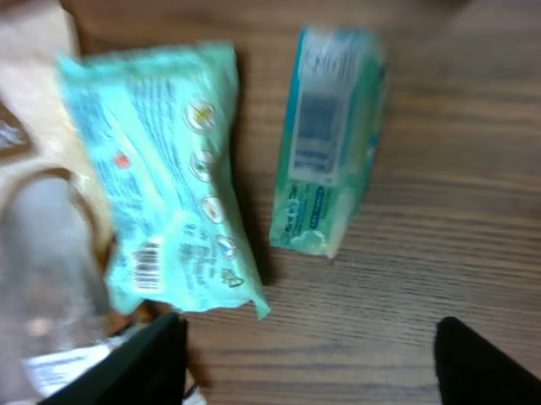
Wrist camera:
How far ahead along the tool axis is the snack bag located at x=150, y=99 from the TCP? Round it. 3 inches.
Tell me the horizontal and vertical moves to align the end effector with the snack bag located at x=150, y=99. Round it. Left by 3 inches and up by 2 inches.
